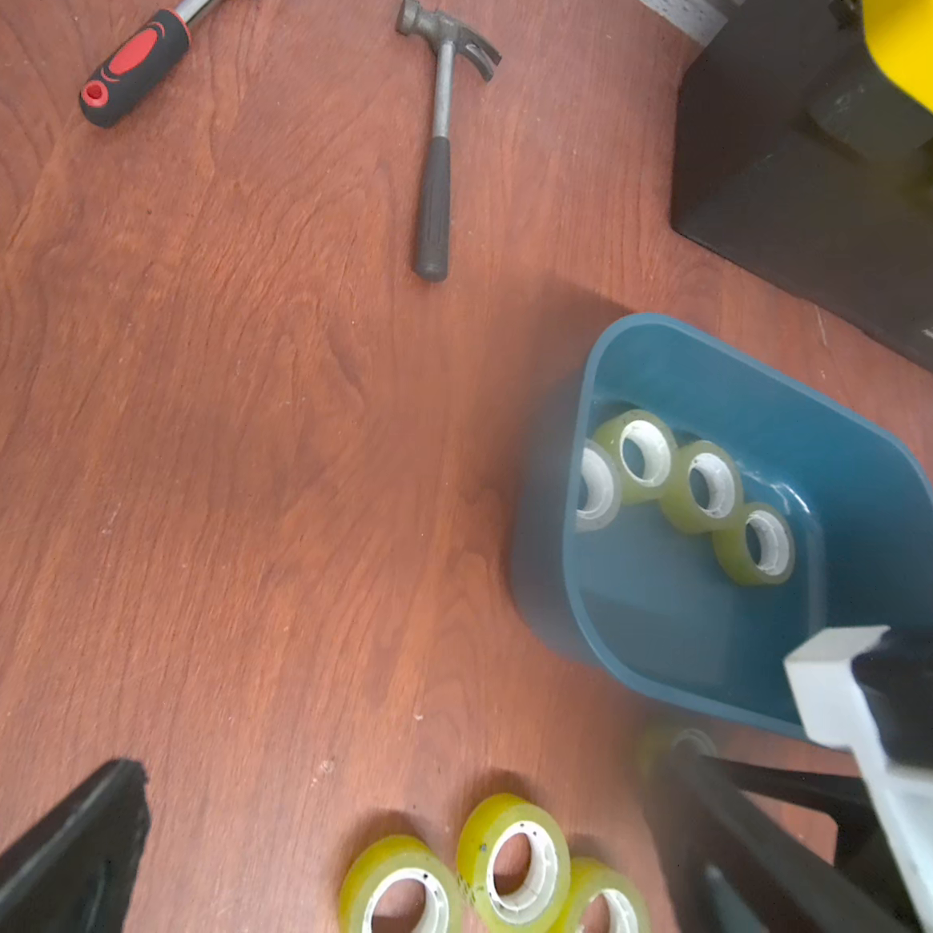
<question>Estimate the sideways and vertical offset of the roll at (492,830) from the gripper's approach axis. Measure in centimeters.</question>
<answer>3.8 centimetres right; 14.8 centimetres down</answer>
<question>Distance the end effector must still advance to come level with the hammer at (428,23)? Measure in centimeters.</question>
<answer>about 34.2 centimetres</answer>
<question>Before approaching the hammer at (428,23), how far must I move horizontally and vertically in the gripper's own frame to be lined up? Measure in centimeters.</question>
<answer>1.5 centimetres right; 16.4 centimetres up</answer>
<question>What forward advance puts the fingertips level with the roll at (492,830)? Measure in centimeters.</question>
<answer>about 7.8 centimetres</answer>
